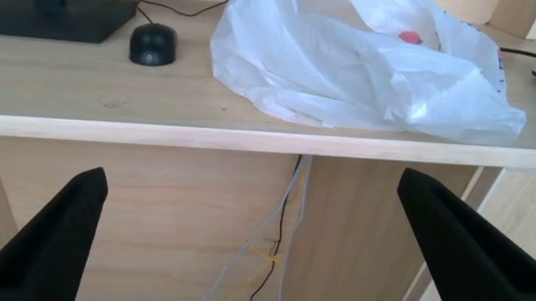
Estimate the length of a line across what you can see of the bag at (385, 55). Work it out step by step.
Real size: about 27.7 cm
Opposite edges: (213, 37), (501, 68)
Apparent size = sqrt((501 - 213)^2 + (68 - 37)^2) = 290 px
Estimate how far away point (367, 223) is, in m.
0.556
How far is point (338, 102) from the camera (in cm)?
29.9
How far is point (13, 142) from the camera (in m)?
0.812
